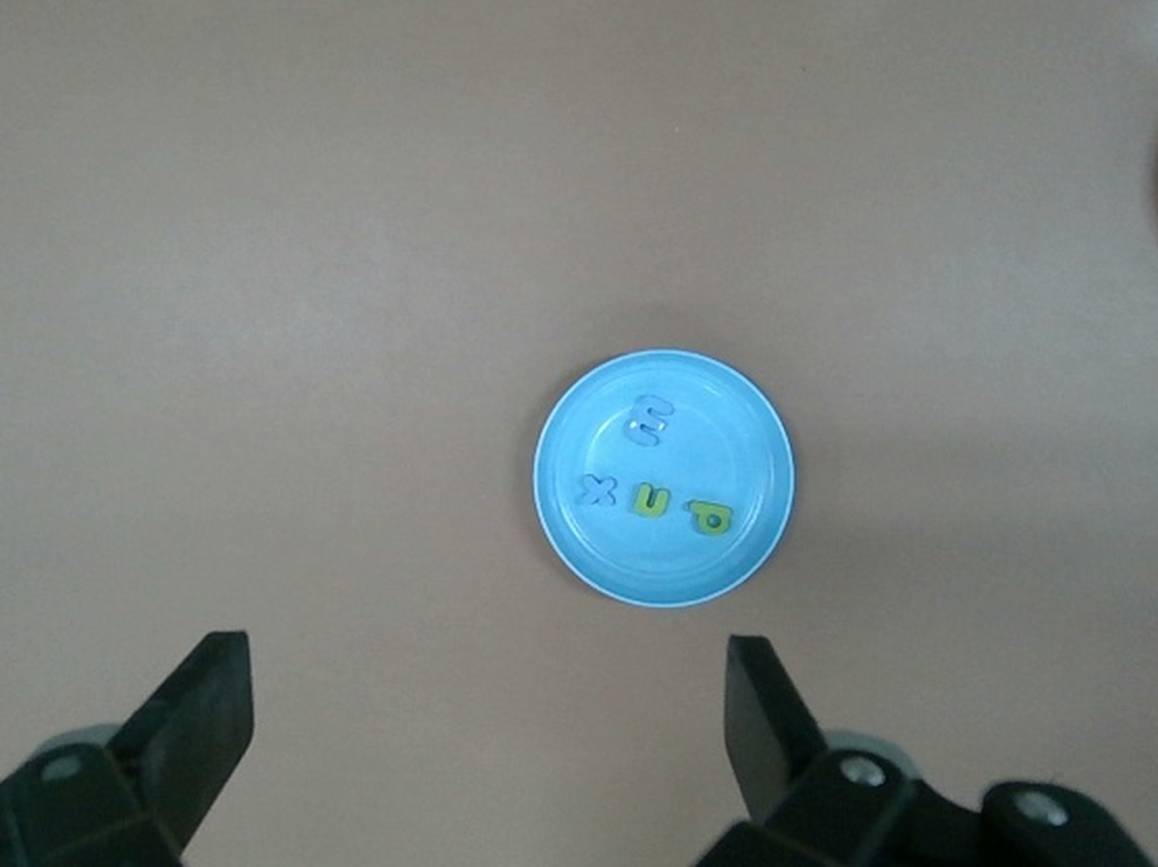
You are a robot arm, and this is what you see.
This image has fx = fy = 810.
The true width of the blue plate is 0.199 m.
